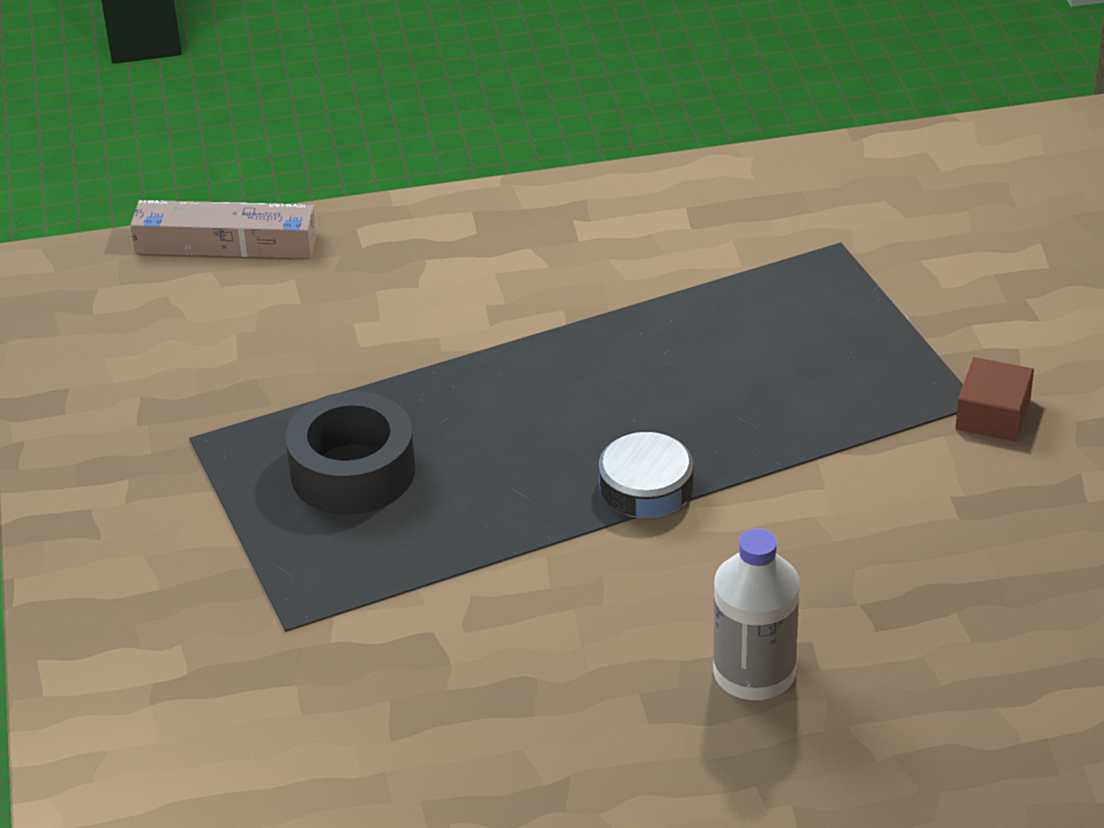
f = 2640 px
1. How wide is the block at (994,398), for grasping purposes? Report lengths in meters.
0.06 m or so.
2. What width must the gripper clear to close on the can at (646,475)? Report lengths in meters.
Somewhere near 0.08 m.
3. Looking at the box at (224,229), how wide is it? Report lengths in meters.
Just about 0.05 m.
